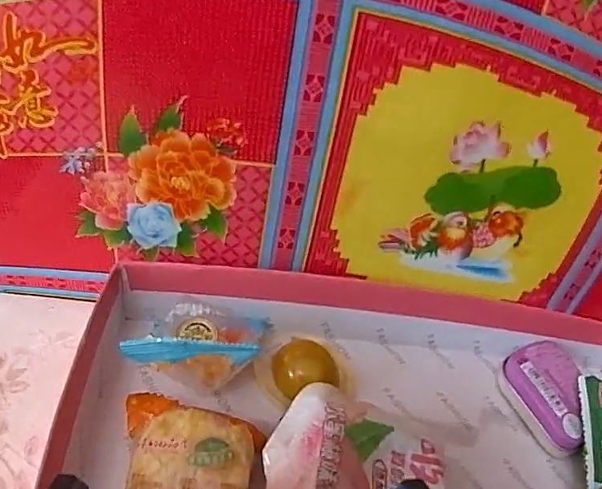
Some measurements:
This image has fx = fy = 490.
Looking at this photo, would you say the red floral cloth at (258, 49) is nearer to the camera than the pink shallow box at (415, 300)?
yes
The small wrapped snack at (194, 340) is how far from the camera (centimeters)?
16.0 centimeters
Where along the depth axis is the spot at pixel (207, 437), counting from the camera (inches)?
5.8 inches
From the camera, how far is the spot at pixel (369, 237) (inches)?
8.1 inches
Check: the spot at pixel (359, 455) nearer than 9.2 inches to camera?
yes
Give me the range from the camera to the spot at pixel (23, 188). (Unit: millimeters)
182 millimeters
